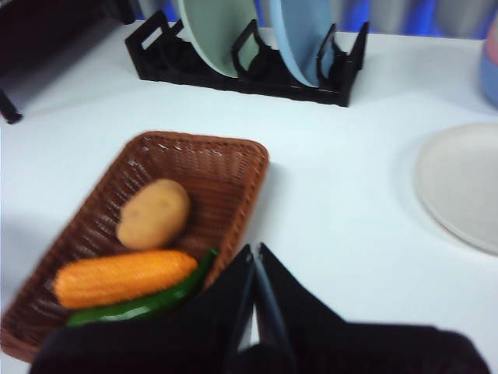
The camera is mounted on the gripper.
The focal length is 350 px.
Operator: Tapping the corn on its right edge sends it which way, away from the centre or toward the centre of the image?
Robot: Away from the centre
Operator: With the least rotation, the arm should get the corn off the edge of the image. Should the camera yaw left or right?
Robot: Right
